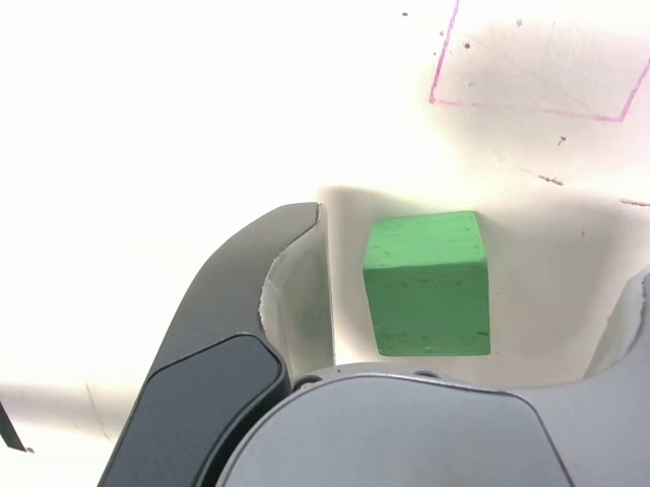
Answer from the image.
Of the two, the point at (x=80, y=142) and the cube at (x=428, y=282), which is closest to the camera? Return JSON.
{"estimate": "cube at (x=428, y=282)"}
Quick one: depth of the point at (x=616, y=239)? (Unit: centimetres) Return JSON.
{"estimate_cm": 15.1}
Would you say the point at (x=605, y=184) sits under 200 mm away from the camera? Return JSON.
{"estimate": true}
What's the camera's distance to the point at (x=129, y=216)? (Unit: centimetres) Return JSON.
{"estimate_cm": 19.7}
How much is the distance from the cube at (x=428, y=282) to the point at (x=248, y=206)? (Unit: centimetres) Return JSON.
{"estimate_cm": 9.0}
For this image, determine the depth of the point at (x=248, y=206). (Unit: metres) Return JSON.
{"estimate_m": 0.180}
